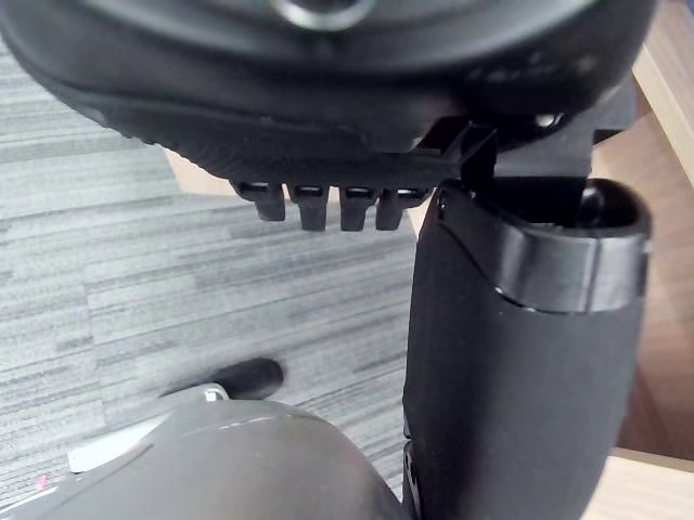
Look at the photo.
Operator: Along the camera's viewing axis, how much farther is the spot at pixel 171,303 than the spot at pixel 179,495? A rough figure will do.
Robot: 47 cm
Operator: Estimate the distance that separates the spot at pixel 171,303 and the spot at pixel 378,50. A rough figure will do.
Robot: 60 cm
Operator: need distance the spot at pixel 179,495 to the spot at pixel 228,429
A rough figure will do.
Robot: 3 cm
